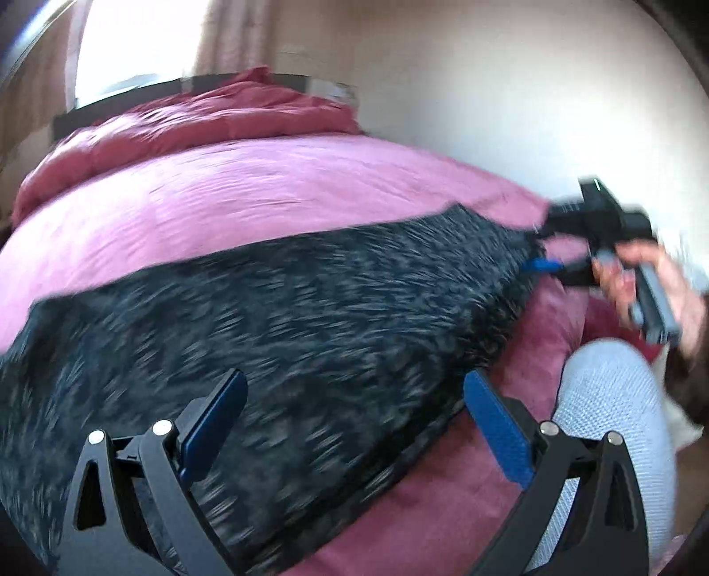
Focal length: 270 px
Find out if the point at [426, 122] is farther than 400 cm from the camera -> nope
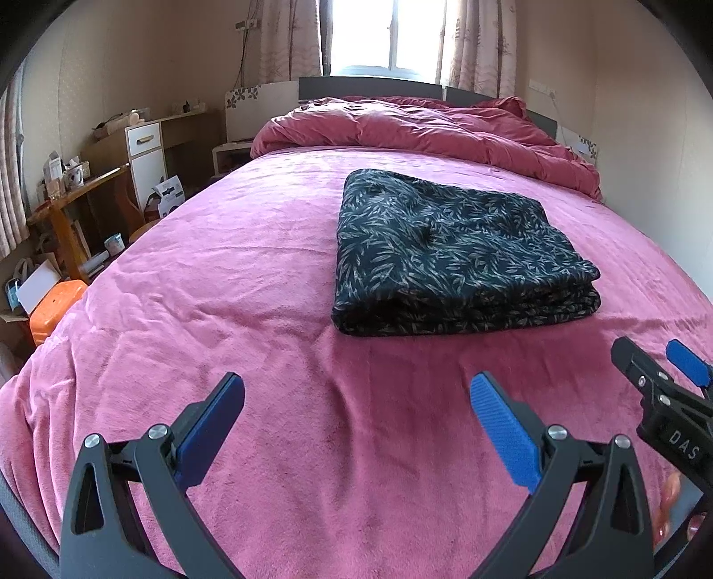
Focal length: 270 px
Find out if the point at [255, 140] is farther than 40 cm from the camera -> yep
